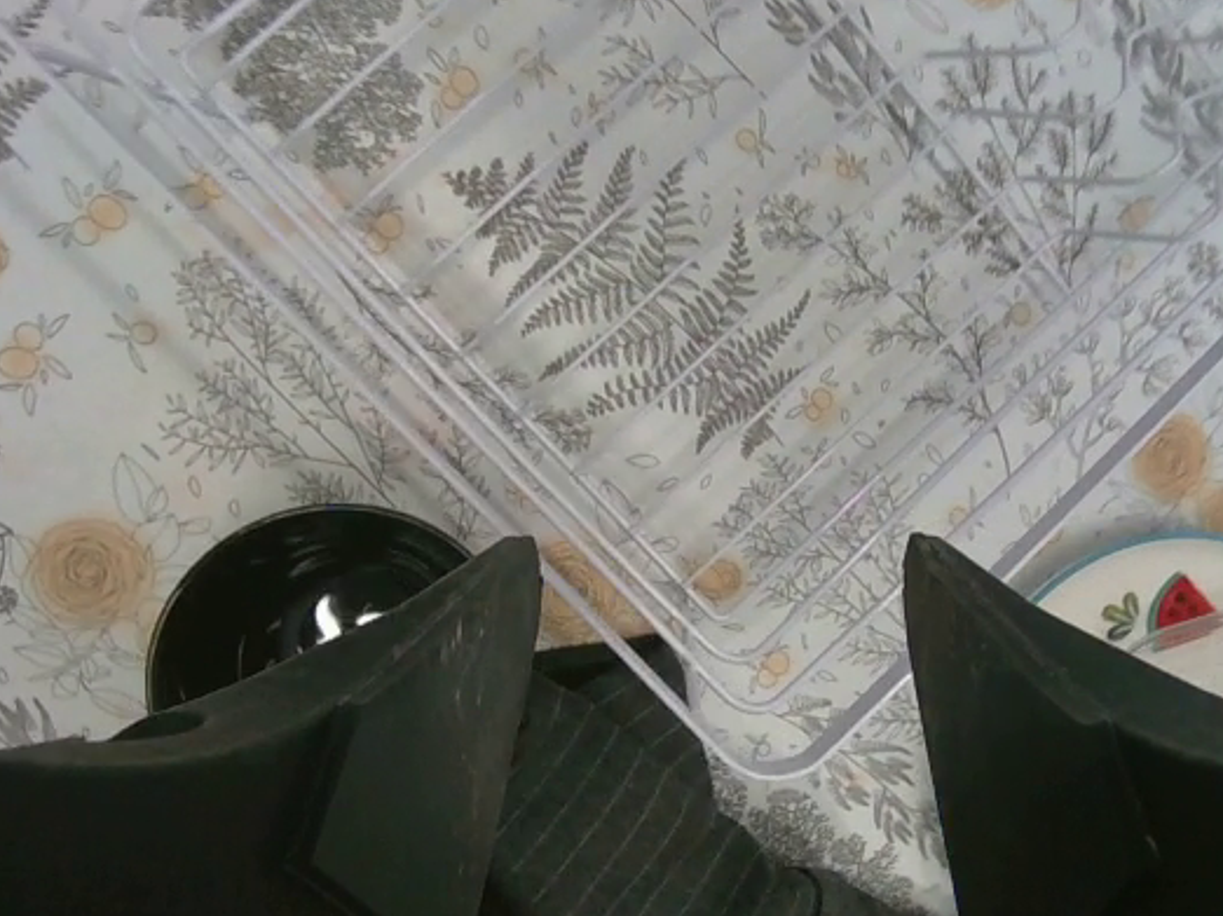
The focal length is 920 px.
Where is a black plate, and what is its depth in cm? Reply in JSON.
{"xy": [294, 579], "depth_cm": 31.8}
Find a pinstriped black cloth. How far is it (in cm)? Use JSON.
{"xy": [631, 886], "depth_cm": 30.5}
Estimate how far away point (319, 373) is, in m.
0.34
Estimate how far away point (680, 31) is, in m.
0.35
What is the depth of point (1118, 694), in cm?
8.4
